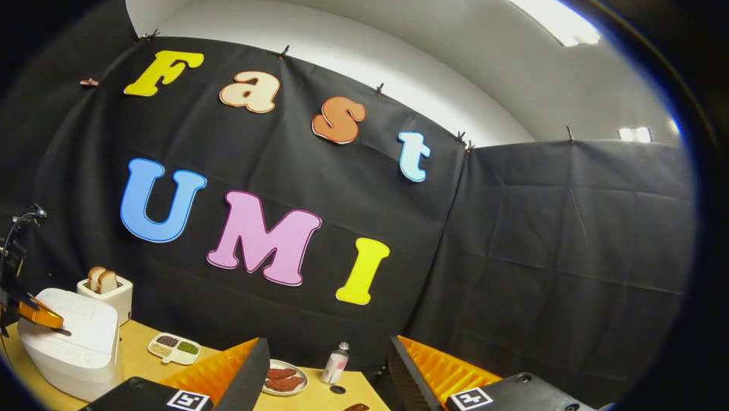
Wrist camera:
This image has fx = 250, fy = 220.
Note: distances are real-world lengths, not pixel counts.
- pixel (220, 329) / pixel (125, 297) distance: 389 millimetres
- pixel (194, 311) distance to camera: 656 millimetres
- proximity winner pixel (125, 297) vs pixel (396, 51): Pixel (125, 297)
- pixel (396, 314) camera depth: 983 millimetres
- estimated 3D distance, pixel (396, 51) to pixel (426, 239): 1618 millimetres
